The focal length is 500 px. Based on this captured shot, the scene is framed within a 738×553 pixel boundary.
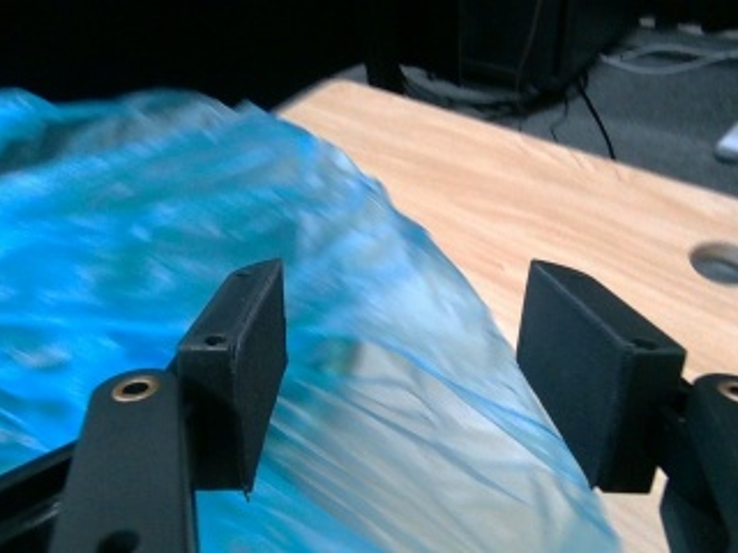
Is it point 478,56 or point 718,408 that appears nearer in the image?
point 718,408

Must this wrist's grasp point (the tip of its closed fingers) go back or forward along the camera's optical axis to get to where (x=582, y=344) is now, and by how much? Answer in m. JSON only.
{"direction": "back", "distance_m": 0.032}

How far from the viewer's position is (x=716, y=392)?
0.07 meters

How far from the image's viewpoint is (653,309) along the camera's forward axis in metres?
0.39

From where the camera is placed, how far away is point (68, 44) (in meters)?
1.00

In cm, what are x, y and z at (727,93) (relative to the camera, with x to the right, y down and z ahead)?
(113.8, -58.3, 161.4)

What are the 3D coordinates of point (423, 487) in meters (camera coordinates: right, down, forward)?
(0.035, 0.137, 0.325)

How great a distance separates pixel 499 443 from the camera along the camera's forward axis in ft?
1.11

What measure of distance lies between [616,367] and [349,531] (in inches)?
10.94

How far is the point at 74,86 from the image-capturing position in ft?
3.43

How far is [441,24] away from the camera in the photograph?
5.055ft

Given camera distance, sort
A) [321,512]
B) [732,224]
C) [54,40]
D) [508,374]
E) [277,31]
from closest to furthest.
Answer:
[321,512] → [508,374] → [732,224] → [54,40] → [277,31]

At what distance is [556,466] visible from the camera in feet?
1.06

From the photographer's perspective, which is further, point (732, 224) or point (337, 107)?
point (337, 107)

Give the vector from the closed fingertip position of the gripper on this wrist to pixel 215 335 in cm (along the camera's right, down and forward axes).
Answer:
(-2.8, 0.2, -4.1)

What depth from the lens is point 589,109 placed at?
1.66 m

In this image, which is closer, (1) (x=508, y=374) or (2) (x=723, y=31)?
(1) (x=508, y=374)

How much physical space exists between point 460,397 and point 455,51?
147.6cm

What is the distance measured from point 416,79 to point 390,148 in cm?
127.3

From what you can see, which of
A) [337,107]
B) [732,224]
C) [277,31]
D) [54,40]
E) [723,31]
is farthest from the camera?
[723,31]

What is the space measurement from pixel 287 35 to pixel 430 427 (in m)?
1.33

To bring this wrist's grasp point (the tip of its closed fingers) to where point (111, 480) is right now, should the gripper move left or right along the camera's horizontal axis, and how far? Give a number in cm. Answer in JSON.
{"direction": "left", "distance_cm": 3.2}

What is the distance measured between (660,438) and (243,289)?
0.07 meters

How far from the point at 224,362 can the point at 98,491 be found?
0.074ft

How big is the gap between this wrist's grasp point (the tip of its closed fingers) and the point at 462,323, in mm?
300

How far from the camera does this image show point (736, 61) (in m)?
1.73

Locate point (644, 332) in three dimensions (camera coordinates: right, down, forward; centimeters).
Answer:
(4.0, 0.8, 7.4)
